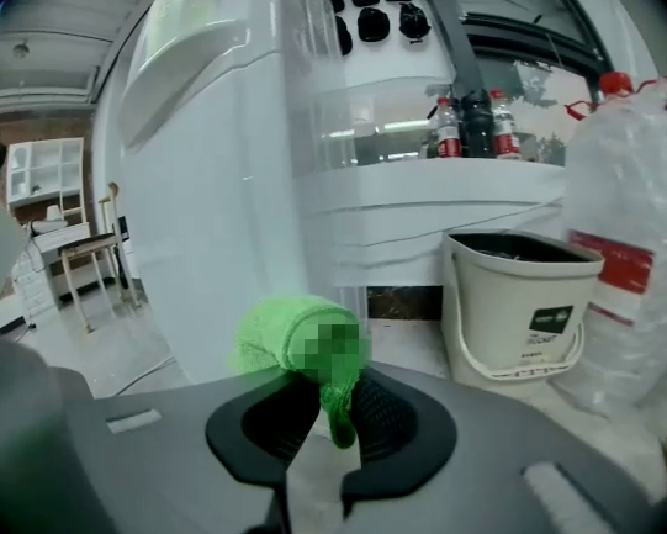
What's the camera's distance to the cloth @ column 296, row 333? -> 0.083 m
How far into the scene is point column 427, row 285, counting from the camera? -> 0.406 m
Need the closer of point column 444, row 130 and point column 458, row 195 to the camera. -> point column 458, row 195
